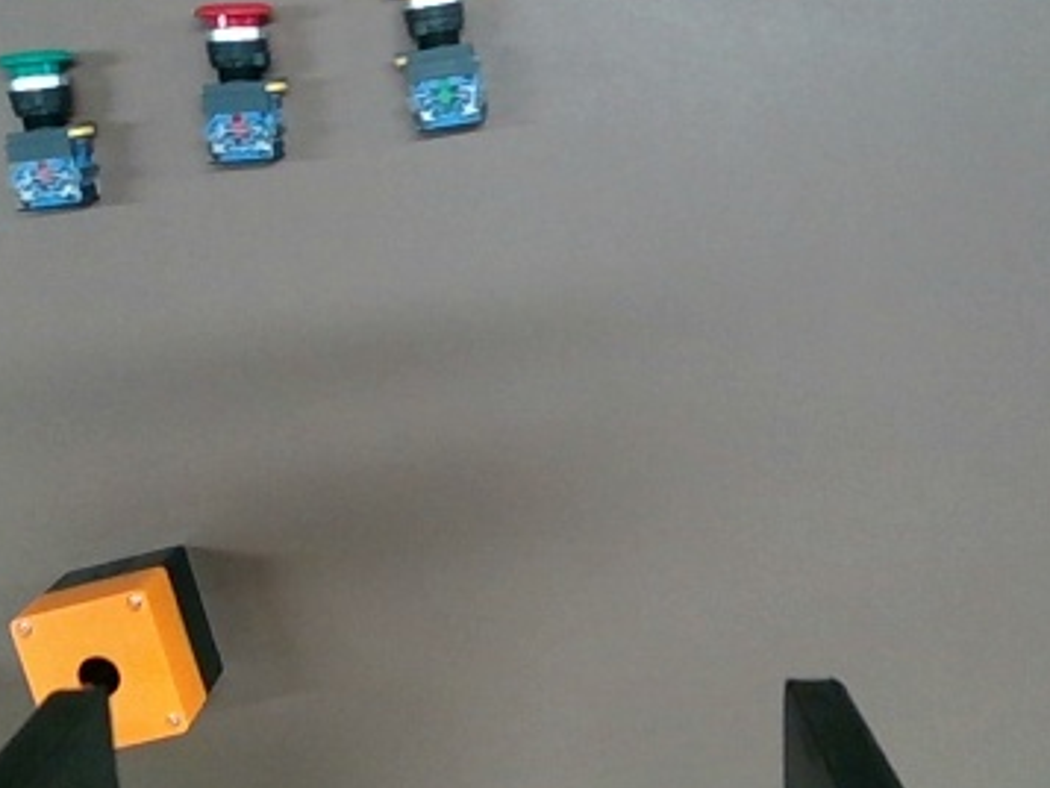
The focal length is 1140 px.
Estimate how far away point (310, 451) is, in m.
0.613
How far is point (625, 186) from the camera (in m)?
0.588
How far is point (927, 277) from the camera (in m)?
0.590
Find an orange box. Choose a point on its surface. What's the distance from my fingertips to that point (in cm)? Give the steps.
Where the fingertips would meet: at (449, 704), depth ≈ 16.4 cm
Orange box: at (122, 624), depth ≈ 56.3 cm
Ahead = object depth − fingertip depth = 56.3 − 16.4 = 39.9 cm
Right of the fingertips ≈ -18.9 cm
Down from the fingertips ≈ 10.7 cm
Distance = √(ahead² + right² + down²) = √(39.9² + (-18.9)² + 10.7²) = 45.4 cm
